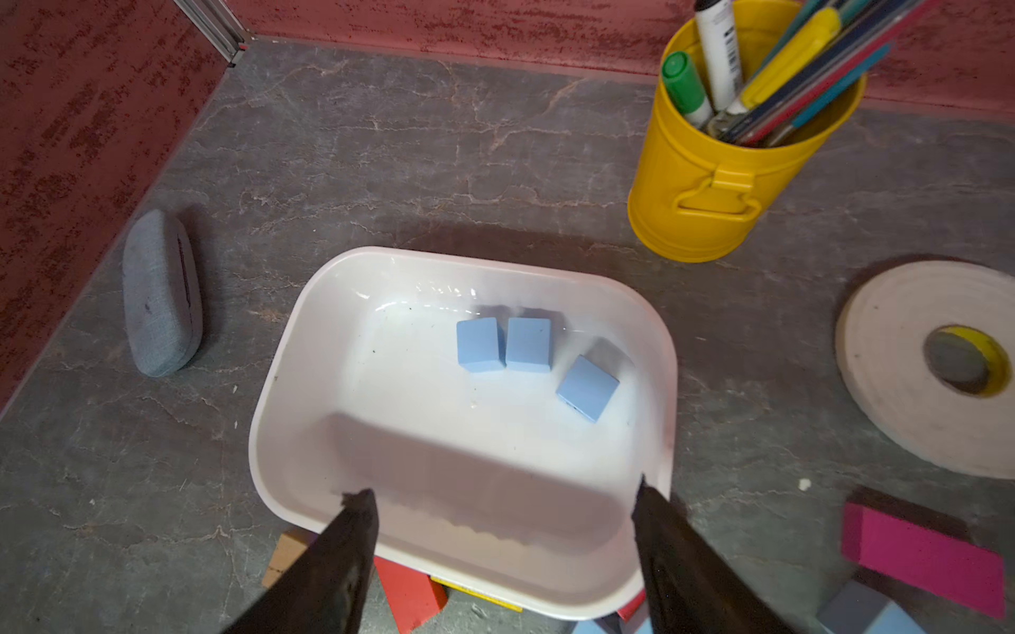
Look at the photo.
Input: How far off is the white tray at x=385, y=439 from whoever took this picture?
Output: 0.268 meters.
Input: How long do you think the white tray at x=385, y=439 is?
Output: 0.244 meters.
